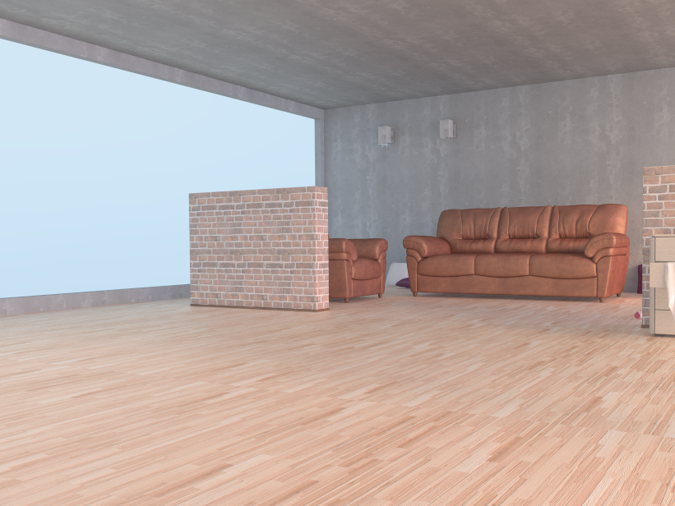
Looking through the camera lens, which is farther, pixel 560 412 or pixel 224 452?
pixel 560 412

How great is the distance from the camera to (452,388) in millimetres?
2860

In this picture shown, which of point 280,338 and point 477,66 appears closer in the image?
point 280,338

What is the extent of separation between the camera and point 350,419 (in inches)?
93.2

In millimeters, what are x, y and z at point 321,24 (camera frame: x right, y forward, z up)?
(-141, 6346, 1975)

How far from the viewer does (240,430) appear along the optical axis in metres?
2.25

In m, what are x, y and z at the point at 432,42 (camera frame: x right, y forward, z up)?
(0.90, 6.94, 1.99)

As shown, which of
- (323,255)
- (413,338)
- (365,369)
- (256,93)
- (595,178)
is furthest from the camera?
(256,93)

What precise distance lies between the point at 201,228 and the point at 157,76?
195 centimetres

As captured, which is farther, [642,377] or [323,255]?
[323,255]

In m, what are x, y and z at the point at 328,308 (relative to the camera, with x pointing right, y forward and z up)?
(-0.08, 6.29, -0.48)

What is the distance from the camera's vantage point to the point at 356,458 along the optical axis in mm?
1931

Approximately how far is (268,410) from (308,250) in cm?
369

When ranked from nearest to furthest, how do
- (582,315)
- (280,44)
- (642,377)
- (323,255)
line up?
1. (642,377)
2. (582,315)
3. (323,255)
4. (280,44)

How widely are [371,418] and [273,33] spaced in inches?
196

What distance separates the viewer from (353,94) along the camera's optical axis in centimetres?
935

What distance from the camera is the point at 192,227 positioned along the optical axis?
683cm

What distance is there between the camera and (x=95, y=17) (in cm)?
612

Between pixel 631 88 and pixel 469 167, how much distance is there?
6.79 feet

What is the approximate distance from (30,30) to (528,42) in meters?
4.51

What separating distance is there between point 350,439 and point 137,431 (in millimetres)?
664

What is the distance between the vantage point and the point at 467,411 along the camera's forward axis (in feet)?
8.09

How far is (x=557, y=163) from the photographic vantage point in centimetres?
867
